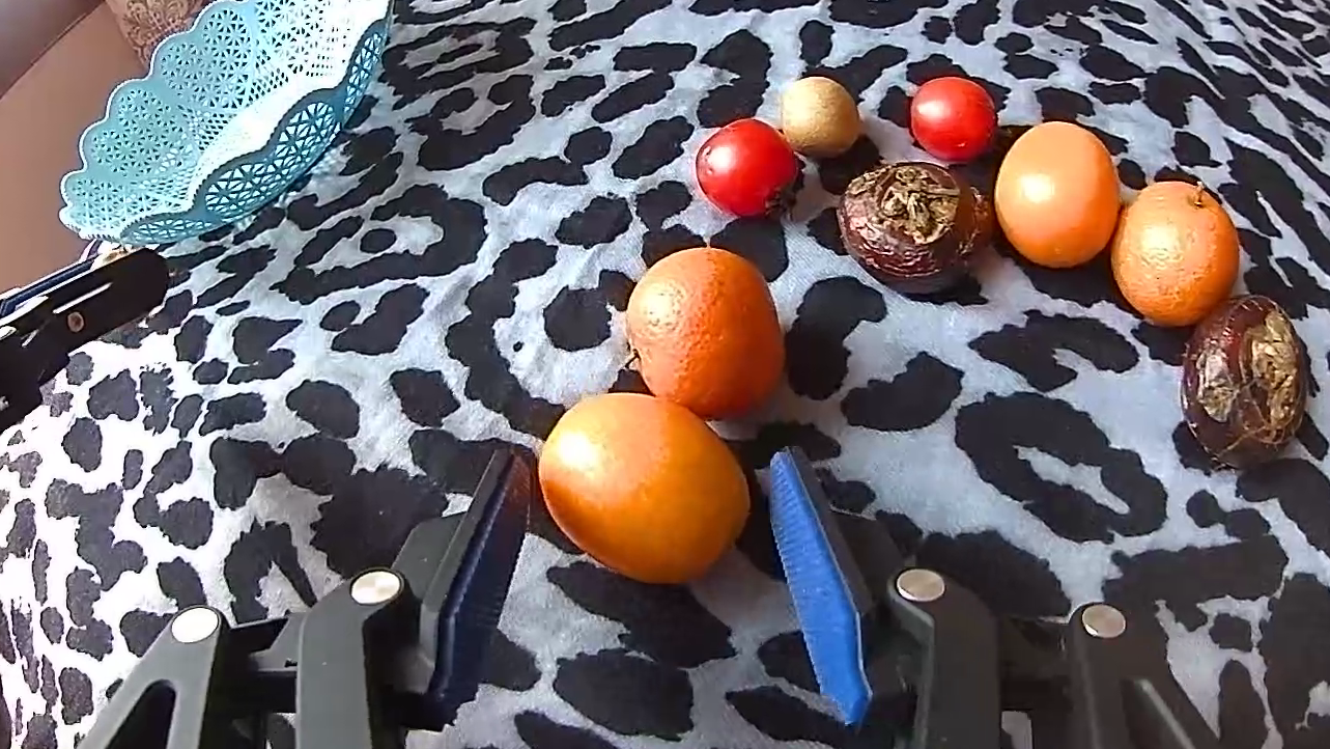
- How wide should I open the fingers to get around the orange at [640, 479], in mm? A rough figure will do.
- 42 mm
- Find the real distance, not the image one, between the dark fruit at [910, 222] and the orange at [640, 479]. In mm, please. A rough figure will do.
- 94 mm
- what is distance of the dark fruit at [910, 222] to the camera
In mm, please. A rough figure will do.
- 153 mm
